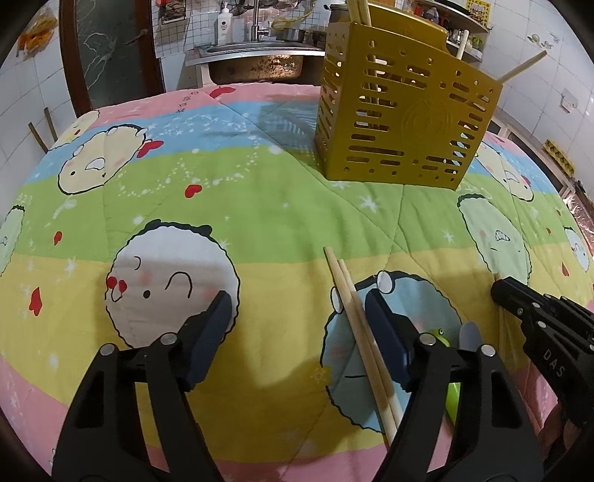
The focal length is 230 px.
How far from the spot at pixel (208, 216) is the quilt near (221, 193), in metres? Answer "N/A" if you can't see it. -> Roughly 0.023 m in a straight line.
Where in the image can you see a yellow slotted utensil holder? Answer "N/A" if you can't see it. -> (402, 123)
Judge whether the spot at pixel (290, 178) lies more than 0.37 m away from the camera. -> nope
Tell me which of the spot at pixel (242, 390) and the steel sink sits nearer to the lens. Answer "N/A" if you can't see it. -> The spot at pixel (242, 390) is the nearer one.
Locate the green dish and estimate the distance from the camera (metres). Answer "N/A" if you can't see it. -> N/A
For this photo, is the spot at pixel (349, 336) or the spot at pixel (154, 167) closer to the camera? -> That would be the spot at pixel (349, 336).
